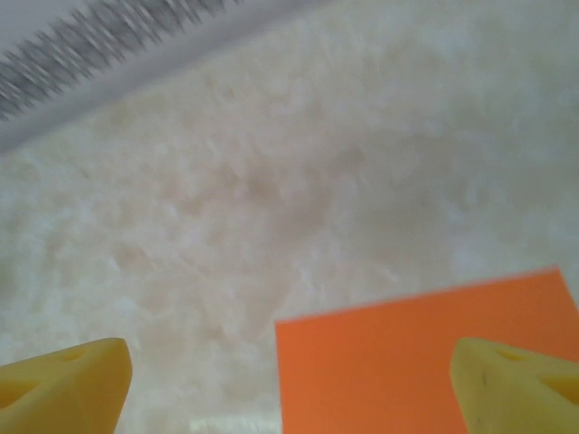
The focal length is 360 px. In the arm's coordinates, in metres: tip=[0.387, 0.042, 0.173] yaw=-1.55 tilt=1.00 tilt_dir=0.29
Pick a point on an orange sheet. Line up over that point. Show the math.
Orange sheet: pixel (365, 370)
Spot straight below the gripper: (386, 387)
Error right in the image ≈ -0.013 m
Error up in the image ≈ 0.010 m
Image right, in the arm's axes = (cos(yaw), sin(yaw)) = (cos(-1.55), sin(-1.55)) = (0.021, -1.000)
Image up, in the arm's axes = (-sin(yaw), cos(yaw)) = (1.000, 0.021)
Move = error right × image right + error up × image up = -0.013 × (0.021, -1.000) + 0.010 × (1.000, 0.021) = (0.010, 0.013) m
Goal = tip + move = (0.387, 0.042) + (0.010, 0.013) = (0.397, 0.055) m
Distance to move = √(0.010² + 0.013²) = 0.016 m
Lined up to begin with (within 0.02 m)? 0.016 < 0.02, so yes
